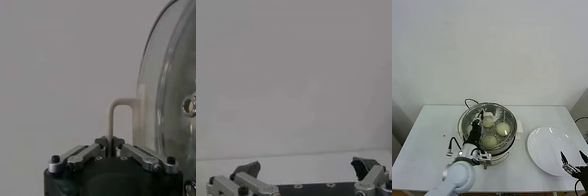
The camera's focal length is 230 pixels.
> Check whether the distance from the camera to the point at 375,106 is below 1300 millimeters.
Yes.
> what is distance of the point at 286,71 to the camera
Measure in mm. A rough figure will do. Leave out the unit.
709
> i need the depth for the point at 198,102
Measure in mm. A rough figure will do. Leave out the unit.
722
> Depth estimate for the point at 323,106, please. Measure in mm. A rough figure will do. Leave out the unit.
734
> How far away from the viewer does the point at 305,156 sit? Measure in mm. A rough figure will do. Leave out the unit.
737
> depth of the point at 265,142
Measure in mm. A rough figure will do. Leave out the unit.
753
> Straight-line distance, the point at 288,89 to the point at 305,156? Measure in mm. A rough figure will do. Leave out the unit.
230
> Camera distance of the point at 288,89? Measure in mm. A rough figure will do. Leave out the unit.
721
